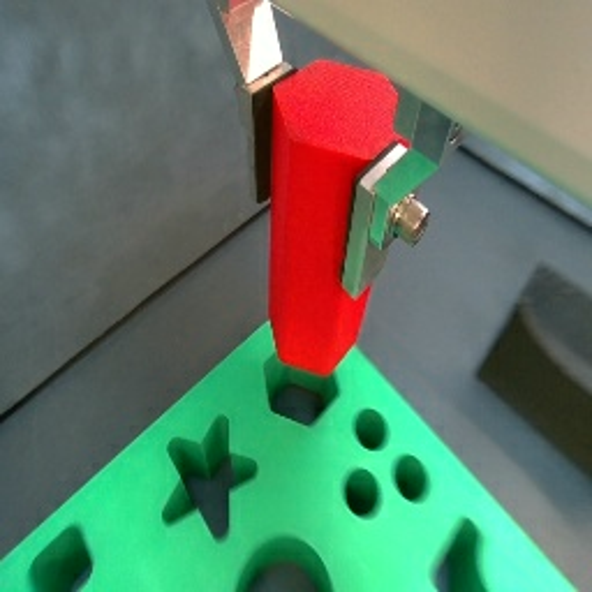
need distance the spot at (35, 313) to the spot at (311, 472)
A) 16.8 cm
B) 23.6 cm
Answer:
B
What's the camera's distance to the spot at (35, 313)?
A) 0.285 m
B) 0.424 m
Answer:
A
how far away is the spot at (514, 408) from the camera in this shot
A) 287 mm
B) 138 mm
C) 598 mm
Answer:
A
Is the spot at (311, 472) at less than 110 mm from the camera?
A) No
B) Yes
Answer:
A
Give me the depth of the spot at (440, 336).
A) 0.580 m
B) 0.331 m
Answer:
B
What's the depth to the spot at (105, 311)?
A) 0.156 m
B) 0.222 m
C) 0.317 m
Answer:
C
